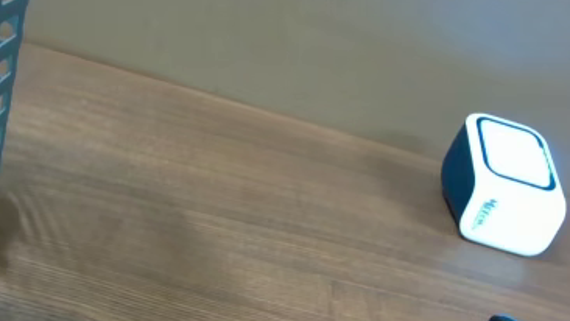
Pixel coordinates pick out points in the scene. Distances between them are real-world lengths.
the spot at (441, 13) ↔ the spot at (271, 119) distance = 9 inches
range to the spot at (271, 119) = 24 inches
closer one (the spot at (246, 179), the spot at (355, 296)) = the spot at (355, 296)
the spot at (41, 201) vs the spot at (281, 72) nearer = the spot at (41, 201)
